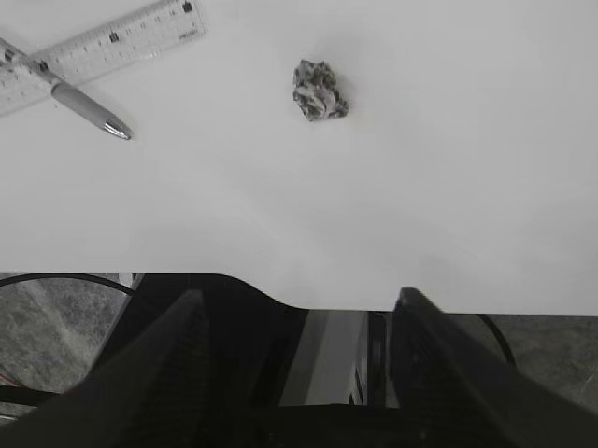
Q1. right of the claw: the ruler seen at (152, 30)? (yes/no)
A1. No

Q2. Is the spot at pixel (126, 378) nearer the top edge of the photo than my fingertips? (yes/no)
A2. No

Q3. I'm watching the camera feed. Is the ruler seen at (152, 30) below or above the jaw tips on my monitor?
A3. Above

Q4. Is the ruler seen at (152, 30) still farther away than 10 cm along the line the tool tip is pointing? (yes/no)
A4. Yes

